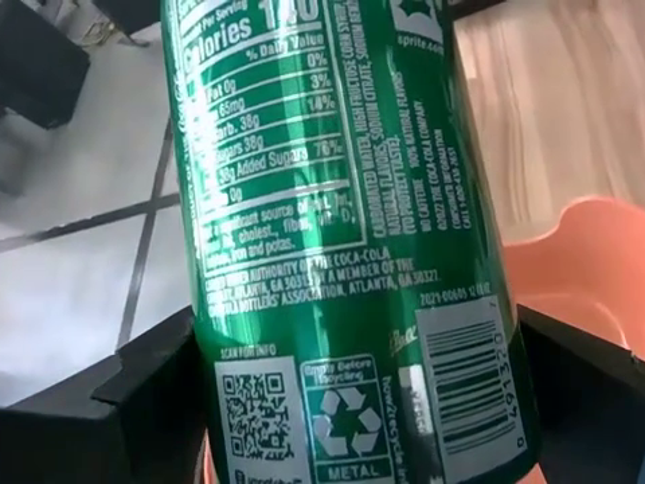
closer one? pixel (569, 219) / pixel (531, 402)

Pixel (531, 402)

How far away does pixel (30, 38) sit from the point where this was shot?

About 297.9 cm

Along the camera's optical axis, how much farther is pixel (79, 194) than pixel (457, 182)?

About 255.6 cm

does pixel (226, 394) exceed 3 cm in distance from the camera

Yes

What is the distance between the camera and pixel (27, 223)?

About 282.0 cm

